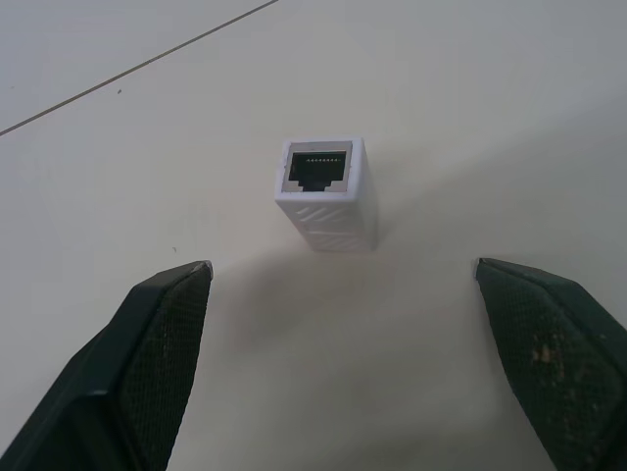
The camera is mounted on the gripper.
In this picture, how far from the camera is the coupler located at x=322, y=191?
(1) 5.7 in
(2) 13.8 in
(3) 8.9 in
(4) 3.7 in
4
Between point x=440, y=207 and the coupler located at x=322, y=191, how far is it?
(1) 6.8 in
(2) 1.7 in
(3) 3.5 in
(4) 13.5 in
2
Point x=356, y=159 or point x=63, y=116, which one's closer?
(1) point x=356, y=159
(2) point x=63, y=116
1
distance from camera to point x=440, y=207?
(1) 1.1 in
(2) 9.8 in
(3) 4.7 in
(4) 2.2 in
3
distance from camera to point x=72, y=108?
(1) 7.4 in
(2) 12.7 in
1
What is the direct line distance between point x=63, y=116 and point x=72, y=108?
0.2 in
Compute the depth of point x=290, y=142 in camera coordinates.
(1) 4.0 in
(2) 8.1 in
1
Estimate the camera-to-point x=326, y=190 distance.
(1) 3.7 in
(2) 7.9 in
1
